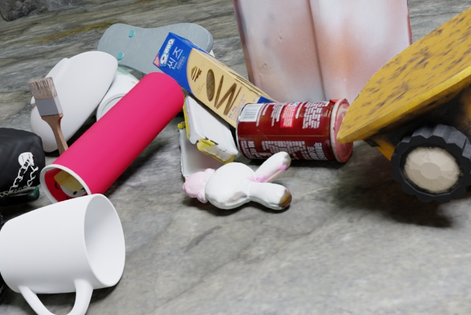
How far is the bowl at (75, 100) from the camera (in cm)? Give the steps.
Edge pixels: (108, 53), (46, 152)
True size ≈ 17.6 cm
Size in the image = √((108 − 46)² + (152 − 53)²) = 117 px
Focal length ≈ 620 px
Depth = focal length × true size / size in the image = 620 × 17.6 / 117 = 93.3 cm
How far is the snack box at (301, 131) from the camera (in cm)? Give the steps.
Edge pixels: (239, 150), (353, 144)
True size ≈ 13.3 cm
Size in the image = √((353 − 239)² + (150 − 144)²) = 114 px
Depth = focal length × true size / size in the image = 620 × 13.3 / 114 = 72.3 cm
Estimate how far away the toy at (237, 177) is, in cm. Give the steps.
Edge pixels: (183, 191), (287, 189)
True size ≈ 11.0 cm
Size in the image = √((287 − 183)² + (191 − 189)²) = 104 px
Depth = focal length × true size / size in the image = 620 × 11.0 / 104 = 65.6 cm
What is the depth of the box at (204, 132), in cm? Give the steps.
Edge pixels: (186, 95), (186, 178)
True size ≈ 10.9 cm
Size in the image = 178 − 95 = 83 px
Depth = focal length × true size / size in the image = 620 × 10.9 / 83 = 81.4 cm
